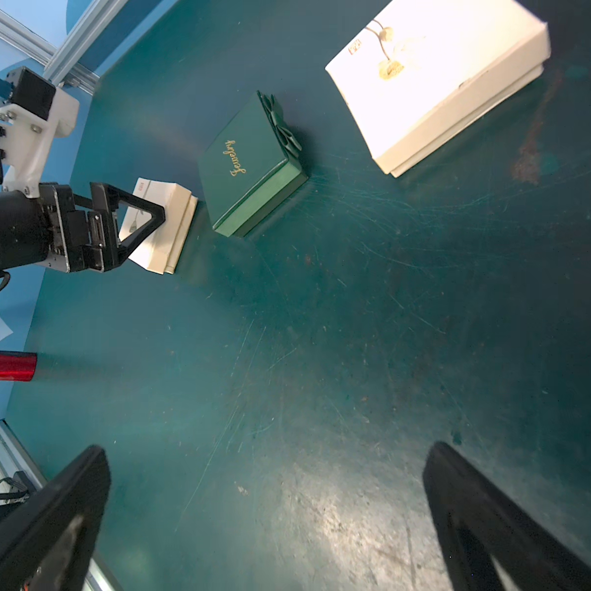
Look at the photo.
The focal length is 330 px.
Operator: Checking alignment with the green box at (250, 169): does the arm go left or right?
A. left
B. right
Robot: A. left
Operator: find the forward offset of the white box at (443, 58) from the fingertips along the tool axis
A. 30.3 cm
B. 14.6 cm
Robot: B. 14.6 cm
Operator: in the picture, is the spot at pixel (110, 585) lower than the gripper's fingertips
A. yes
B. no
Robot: A. yes
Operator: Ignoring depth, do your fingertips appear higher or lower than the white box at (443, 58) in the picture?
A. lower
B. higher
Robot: A. lower
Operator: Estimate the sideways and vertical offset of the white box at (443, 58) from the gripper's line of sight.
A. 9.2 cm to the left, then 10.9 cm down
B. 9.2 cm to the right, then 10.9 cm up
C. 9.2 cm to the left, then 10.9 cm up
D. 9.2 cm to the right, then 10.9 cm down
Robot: B. 9.2 cm to the right, then 10.9 cm up
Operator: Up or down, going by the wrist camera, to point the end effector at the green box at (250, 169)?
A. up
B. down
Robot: A. up
